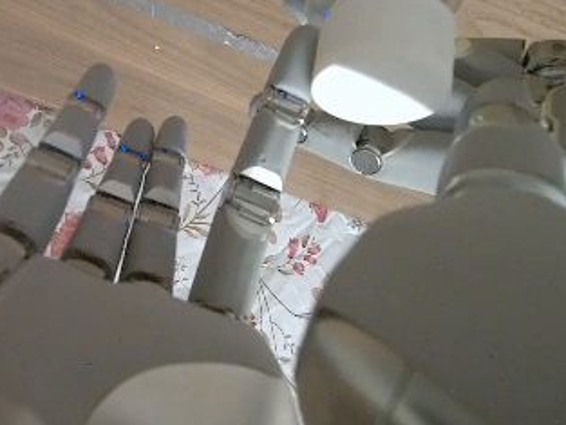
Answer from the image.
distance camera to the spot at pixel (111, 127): 50.2 cm
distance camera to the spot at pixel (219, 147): 51.7 cm
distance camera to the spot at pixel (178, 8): 29.7 cm
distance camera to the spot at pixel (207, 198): 57.1 cm
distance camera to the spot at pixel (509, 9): 28.5 cm
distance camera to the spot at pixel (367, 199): 60.5 cm
